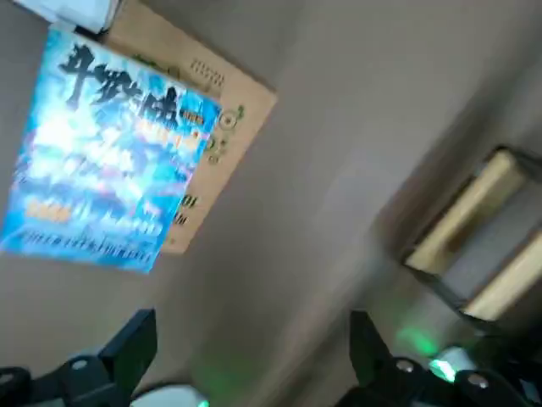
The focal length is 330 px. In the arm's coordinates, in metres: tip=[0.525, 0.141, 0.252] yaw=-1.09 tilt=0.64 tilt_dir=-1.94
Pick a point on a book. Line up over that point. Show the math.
Book: at (115, 136)
Spot straight below the gripper: (169, 150)
Offset right in the picture ≈ -0.043 m
Offset up in the picture ≈ 0.020 m
Picture right, in the arm's axes = (cos(yaw), sin(yaw)) = (cos(-1.09), sin(-1.09)) = (0.462, -0.887)
Picture up, in the arm's axes = (-sin(yaw), cos(yaw)) = (0.887, 0.462)
Move = offset right × picture right + offset up × picture up = -0.043 × (0.462, -0.887) + 0.020 × (0.887, 0.462) = (-0.002, 0.047) m
Goal = tip + move = (0.525, 0.141) + (-0.002, 0.047) = (0.523, 0.188) m
Length of the move = √((-0.002)² + 0.047²) = 0.047 m
Lined up to begin with (within 0.02 m)? 0.047 ≥ 0.02, so no
